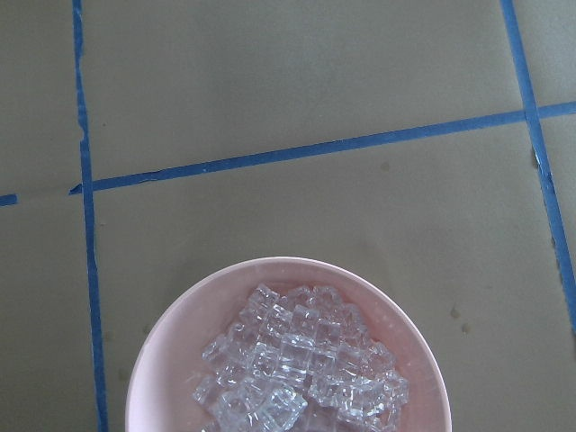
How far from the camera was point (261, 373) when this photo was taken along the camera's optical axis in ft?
1.016

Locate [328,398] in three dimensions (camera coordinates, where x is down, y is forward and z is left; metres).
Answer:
(0.134, 0.303, -0.028)

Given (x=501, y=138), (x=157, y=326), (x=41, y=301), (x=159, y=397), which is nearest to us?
(x=157, y=326)

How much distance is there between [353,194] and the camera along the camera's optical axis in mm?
367

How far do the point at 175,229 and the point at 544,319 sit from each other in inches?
12.73

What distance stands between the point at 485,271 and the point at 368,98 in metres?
0.180

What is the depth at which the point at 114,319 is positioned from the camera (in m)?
0.376

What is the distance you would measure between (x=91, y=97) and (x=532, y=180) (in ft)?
1.348

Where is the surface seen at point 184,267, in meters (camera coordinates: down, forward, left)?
(0.048, 0.375, 0.094)

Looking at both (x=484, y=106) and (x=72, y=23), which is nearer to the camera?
(x=484, y=106)

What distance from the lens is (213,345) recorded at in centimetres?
32.8

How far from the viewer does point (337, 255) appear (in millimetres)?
362

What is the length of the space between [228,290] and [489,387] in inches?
8.93

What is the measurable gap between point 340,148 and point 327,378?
192mm

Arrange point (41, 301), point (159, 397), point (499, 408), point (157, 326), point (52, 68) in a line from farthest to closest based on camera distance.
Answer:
point (52, 68) → point (41, 301) → point (499, 408) → point (159, 397) → point (157, 326)

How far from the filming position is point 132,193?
0.388 metres

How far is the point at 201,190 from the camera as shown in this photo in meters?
0.382

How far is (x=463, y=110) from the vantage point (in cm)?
36.5

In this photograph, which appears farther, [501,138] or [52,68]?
[52,68]

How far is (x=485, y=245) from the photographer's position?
351mm

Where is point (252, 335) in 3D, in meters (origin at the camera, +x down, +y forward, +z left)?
(0.093, 0.321, 0.028)

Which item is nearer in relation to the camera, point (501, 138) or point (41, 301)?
point (501, 138)

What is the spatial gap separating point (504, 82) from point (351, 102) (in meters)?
0.134
